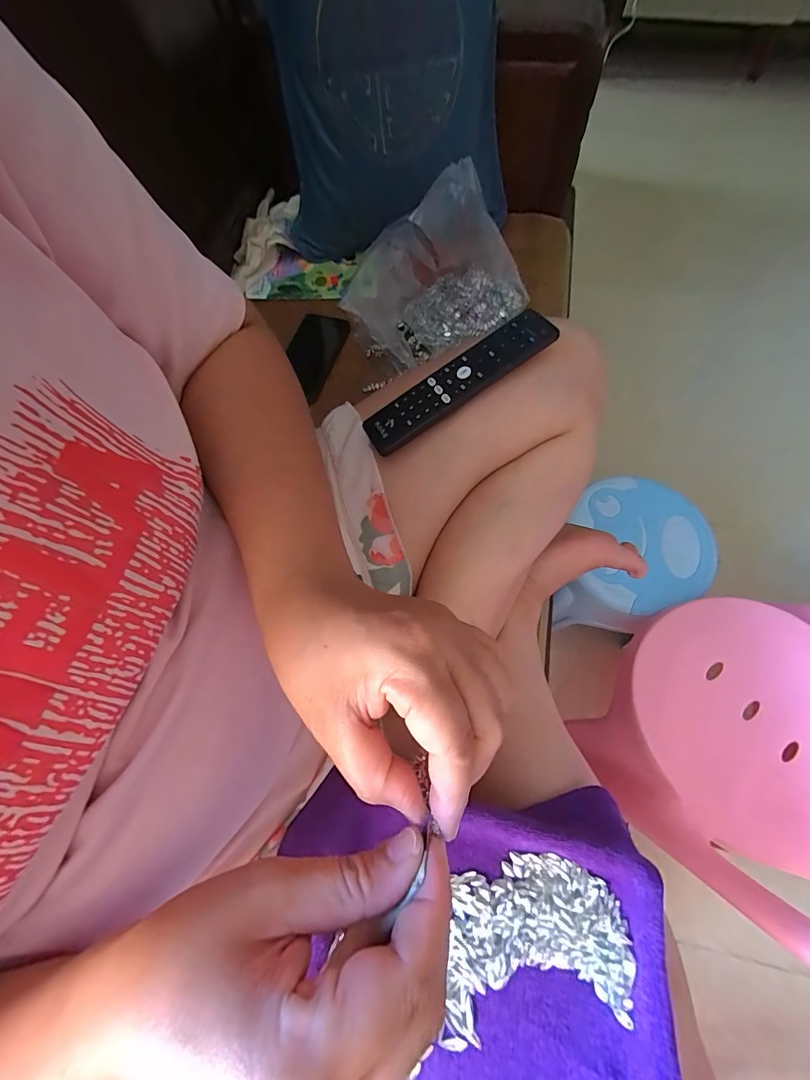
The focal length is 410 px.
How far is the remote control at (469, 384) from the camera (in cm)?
33.6
